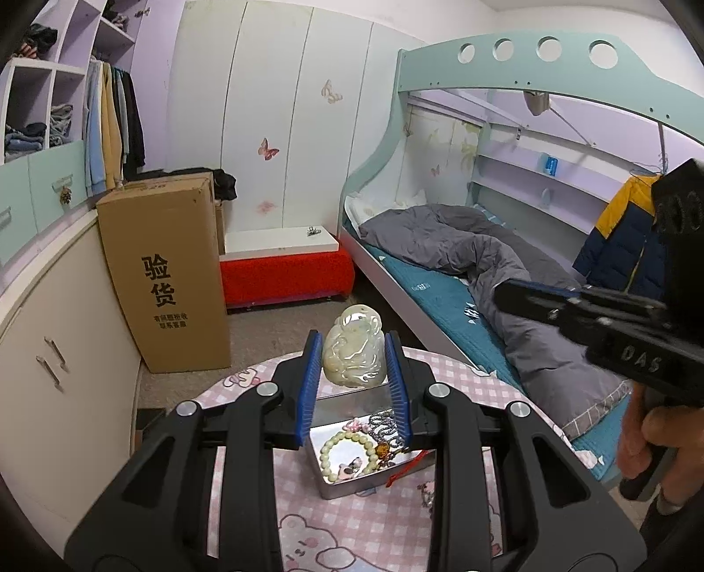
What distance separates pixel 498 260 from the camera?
1028 millimetres

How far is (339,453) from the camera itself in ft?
0.823

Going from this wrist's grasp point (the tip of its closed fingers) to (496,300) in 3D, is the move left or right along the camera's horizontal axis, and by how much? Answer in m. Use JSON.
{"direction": "right", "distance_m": 0.081}

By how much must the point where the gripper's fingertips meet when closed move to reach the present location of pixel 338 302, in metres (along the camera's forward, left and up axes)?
(1.581, 0.101, -0.157)

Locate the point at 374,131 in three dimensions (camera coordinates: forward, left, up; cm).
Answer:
(158.6, -12.9, 89.9)

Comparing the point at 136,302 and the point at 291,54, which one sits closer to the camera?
the point at 136,302

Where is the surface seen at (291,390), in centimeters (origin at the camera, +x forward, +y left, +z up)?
(8.2, 2.1, -3.9)

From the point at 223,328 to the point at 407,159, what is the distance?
1.564m

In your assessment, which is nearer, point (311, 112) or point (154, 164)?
point (154, 164)

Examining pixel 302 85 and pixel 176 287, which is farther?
pixel 302 85

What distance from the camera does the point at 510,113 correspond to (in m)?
1.600

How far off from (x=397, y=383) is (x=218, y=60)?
5.498ft

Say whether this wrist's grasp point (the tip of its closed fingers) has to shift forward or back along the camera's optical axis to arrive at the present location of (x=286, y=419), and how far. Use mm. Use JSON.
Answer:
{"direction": "back", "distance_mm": 61}

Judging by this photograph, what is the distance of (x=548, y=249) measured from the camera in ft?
5.080

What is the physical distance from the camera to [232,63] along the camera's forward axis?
3.436 ft

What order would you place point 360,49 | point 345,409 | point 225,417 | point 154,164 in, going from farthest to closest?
point 360,49 → point 154,164 → point 345,409 → point 225,417

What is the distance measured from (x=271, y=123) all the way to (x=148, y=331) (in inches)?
49.08

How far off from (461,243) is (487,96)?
1549 mm

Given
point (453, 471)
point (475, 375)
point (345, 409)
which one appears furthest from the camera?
point (475, 375)

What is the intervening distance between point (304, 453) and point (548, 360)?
713 millimetres

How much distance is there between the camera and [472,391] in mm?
348

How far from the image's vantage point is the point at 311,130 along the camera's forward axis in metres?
1.441

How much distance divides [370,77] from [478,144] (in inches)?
42.91

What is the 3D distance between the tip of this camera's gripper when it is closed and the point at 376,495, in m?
0.215

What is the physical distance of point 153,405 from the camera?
2.730ft

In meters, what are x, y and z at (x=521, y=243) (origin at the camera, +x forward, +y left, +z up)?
(1.291, -0.922, 0.153)

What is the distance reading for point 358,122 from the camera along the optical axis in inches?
59.73
